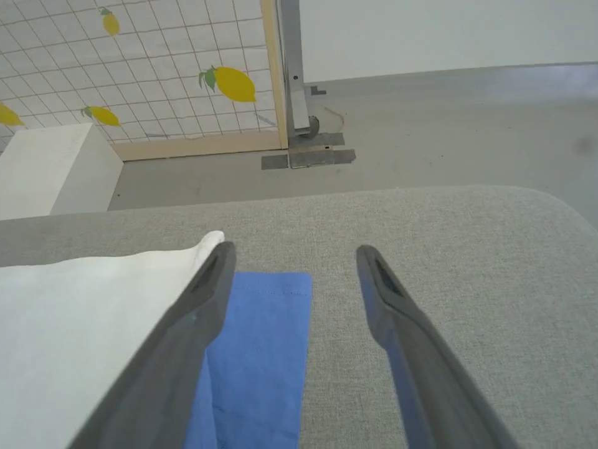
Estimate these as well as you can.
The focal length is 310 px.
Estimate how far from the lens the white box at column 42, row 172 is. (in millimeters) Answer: 652 mm
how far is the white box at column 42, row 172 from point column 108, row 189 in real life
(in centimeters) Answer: 15.2 cm
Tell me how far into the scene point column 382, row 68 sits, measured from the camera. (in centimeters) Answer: 82.9 cm
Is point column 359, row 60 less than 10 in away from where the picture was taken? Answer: no
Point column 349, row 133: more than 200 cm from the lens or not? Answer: no
